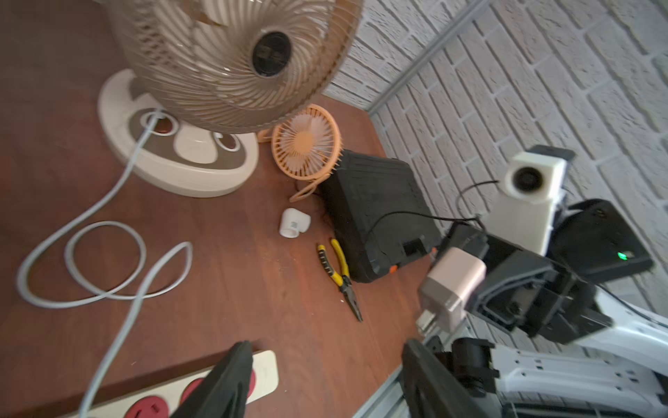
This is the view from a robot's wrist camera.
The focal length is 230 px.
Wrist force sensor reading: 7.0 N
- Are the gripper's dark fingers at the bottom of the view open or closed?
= The gripper is open, with a wide gap between its two fingers.
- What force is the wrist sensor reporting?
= The wrist sensor is reporting a force of 7.0 N.
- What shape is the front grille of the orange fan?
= The front grille of the orange fan is round.
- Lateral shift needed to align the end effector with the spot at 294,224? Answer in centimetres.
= 5.9 to the left
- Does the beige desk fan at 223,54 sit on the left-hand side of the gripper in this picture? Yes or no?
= yes
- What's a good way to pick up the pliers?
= Grip them by the handles.
